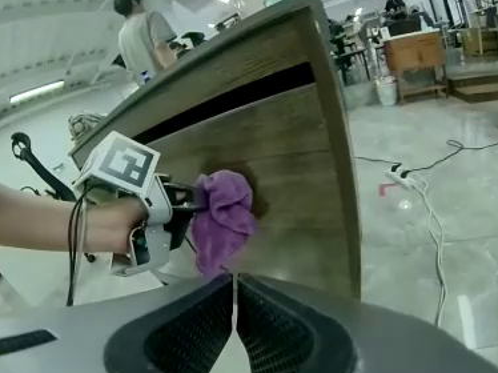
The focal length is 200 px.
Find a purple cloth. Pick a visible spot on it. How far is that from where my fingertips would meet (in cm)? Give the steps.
Where the fingertips would meet: pixel (221, 271), depth ~ 10.7 cm
Purple cloth: pixel (223, 231), depth ~ 32.0 cm
Ahead = object depth - fingertip depth = 32.0 - 10.7 = 21.3 cm
Right of the fingertips ~ -1.1 cm
Down from the fingertips ~ 3.5 cm
Distance = sqrt(ahead**2 + right**2 + down**2) = sqrt(21.3**2 + (-1.1)**2 + 3.5**2) = 21.6 cm
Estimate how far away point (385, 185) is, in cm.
94.1
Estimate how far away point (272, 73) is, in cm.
20.8
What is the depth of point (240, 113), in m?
0.253
